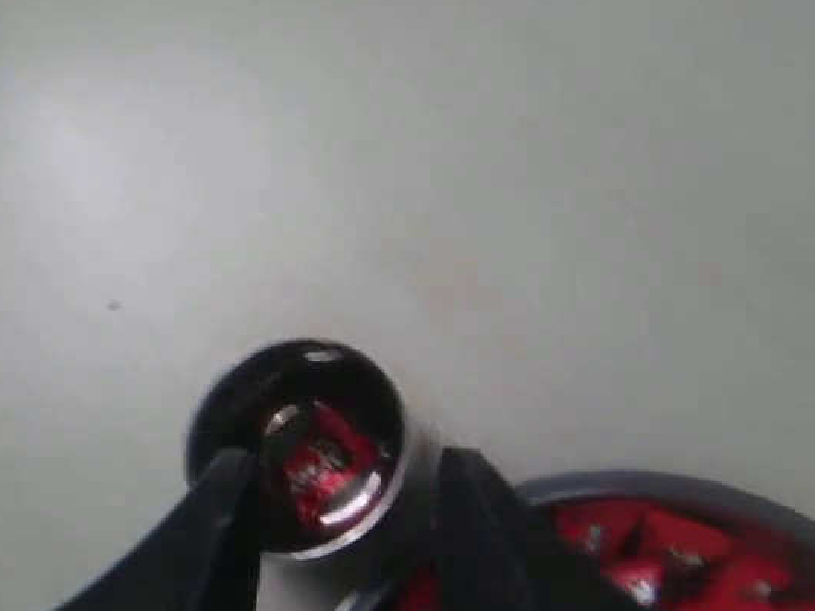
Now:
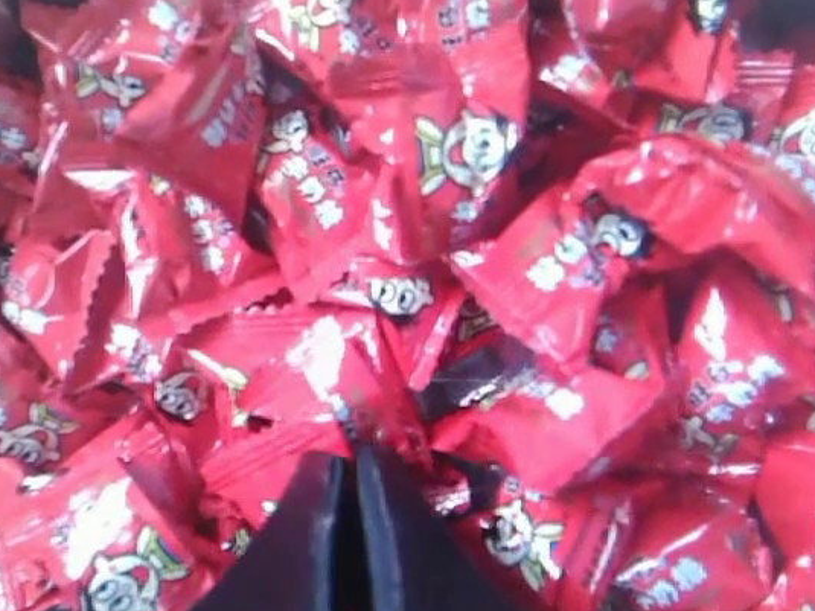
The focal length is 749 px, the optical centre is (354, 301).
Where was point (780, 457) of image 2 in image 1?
out of view
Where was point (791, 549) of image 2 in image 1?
out of view
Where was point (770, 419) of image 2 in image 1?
out of view
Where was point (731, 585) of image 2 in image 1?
out of view
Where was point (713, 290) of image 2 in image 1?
out of view
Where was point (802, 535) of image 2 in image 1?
out of view
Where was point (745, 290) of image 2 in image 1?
out of view
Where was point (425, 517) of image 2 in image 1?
on the gripper
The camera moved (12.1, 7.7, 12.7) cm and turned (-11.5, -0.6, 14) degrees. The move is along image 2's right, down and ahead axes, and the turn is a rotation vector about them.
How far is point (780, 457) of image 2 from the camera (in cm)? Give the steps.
Match in image 1: out of view, so can't triangulate
Estimated depth ≈ 12.5 cm
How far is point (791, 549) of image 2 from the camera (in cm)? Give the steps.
Match in image 1: out of view, so can't triangulate
Estimated depth ≈ 12.0 cm
